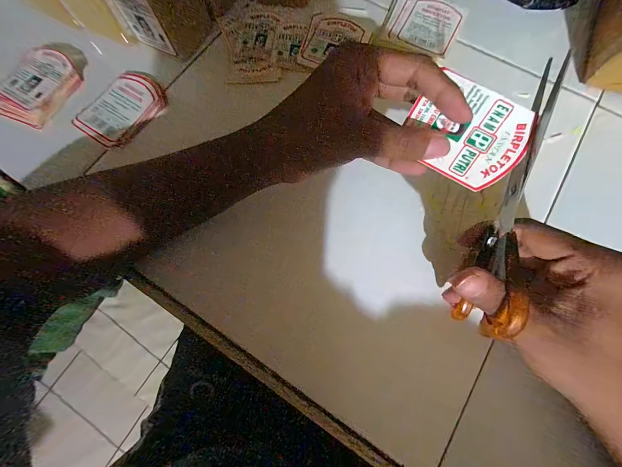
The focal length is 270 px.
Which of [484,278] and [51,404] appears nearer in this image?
[484,278]

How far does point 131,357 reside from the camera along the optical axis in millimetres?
952

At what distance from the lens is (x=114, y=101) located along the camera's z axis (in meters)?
0.28

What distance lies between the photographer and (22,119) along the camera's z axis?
285mm

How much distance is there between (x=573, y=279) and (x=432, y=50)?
0.26 m

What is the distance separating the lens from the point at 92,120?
0.877 feet

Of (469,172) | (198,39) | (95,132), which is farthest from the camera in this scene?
(198,39)

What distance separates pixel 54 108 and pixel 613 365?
0.50m

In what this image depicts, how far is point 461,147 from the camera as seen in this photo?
0.17 meters

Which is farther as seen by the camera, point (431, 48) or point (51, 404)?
point (51, 404)

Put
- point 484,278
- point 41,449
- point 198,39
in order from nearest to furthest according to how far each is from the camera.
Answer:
1. point 484,278
2. point 198,39
3. point 41,449

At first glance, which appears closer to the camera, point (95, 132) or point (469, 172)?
point (469, 172)

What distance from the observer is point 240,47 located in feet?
0.99

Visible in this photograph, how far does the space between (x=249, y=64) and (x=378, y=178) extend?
0.619 ft

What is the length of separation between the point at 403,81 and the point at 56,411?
124.2 centimetres

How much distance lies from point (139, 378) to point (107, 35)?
1.06m

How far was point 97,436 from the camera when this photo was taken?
35.44 inches

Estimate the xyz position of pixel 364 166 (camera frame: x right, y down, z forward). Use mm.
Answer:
(54, -67, 268)

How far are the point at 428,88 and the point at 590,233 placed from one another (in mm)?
470

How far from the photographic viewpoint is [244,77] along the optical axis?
0.29 m

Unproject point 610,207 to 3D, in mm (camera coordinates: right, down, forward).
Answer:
(456, -40, 407)

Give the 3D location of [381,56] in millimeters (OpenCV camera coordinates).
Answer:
(43, -107, 162)

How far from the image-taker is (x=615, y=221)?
0.40 metres
